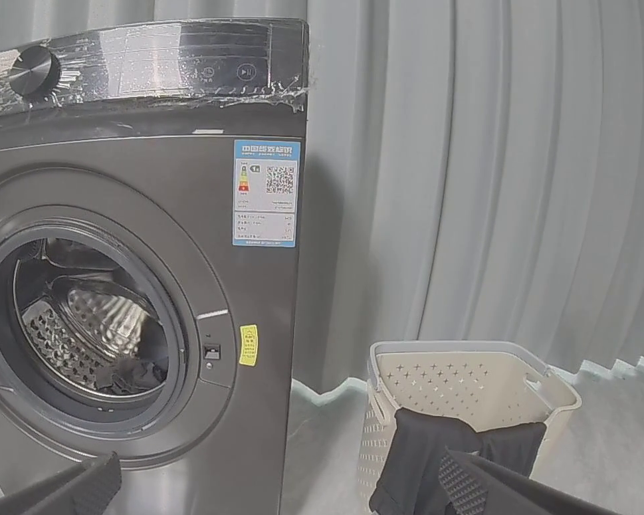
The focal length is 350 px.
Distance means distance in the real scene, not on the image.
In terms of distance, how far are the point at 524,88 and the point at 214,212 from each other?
3.394ft

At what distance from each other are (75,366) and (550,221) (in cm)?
137.3

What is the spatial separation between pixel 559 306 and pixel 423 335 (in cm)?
51.5

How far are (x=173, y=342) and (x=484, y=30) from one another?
1.08 meters

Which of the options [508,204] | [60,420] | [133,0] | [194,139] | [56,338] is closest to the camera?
[194,139]

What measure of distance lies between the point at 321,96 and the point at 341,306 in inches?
22.41

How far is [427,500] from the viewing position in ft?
1.47

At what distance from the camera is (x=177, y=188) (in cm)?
33.7

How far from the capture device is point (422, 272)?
0.98m

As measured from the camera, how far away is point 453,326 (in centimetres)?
105.7

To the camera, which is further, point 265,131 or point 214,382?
point 214,382

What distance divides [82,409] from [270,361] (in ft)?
1.10

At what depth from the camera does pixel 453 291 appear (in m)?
1.04

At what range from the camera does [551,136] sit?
36.85 inches

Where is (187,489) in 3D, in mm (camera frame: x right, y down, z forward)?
(-205, 368, 449)

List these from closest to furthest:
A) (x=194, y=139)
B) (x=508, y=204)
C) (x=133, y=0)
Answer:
(x=194, y=139), (x=133, y=0), (x=508, y=204)

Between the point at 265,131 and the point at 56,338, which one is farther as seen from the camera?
the point at 56,338

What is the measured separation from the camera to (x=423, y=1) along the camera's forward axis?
80.8 centimetres

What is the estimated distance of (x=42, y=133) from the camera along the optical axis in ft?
0.97

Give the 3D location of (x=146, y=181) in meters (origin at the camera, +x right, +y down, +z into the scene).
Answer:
(-0.182, -0.083, 0.331)

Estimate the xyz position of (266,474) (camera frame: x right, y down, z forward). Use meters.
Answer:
(-0.077, 0.326, 0.455)

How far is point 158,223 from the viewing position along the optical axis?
0.35 m

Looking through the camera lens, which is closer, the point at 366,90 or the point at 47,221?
the point at 47,221
